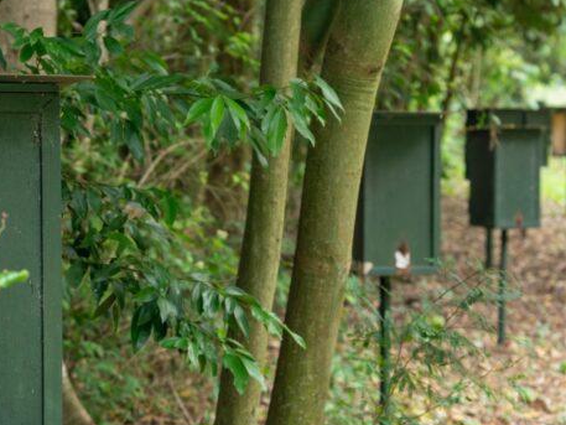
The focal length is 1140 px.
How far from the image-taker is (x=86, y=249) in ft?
11.3

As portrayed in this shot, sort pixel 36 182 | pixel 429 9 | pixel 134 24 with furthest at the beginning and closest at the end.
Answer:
pixel 429 9 > pixel 134 24 > pixel 36 182

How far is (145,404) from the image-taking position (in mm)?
6597

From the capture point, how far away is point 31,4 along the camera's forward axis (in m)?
4.76

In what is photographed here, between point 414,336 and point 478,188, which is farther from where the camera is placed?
point 478,188

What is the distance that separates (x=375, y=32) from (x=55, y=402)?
170 centimetres

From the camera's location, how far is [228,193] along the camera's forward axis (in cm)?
757

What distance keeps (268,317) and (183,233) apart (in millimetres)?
3027

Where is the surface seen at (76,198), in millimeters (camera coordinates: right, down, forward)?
(-629, -41, 3466)

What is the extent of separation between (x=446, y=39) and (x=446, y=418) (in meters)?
9.77

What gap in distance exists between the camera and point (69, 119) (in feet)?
11.0

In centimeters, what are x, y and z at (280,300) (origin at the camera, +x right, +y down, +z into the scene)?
(-2, 58, 755)

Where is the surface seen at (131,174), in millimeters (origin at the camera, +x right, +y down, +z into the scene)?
(-864, -220, 6525)

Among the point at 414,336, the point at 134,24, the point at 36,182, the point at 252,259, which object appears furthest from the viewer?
the point at 134,24

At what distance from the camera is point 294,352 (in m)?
4.02

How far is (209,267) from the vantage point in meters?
6.36

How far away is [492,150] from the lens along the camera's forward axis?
9.08 metres

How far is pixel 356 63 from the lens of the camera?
3.88 metres

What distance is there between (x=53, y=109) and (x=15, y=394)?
0.73 meters

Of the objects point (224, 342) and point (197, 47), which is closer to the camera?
point (224, 342)

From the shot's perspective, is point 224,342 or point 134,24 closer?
point 224,342

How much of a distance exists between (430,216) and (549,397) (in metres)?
2.15

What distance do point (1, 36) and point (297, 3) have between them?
60.9 inches
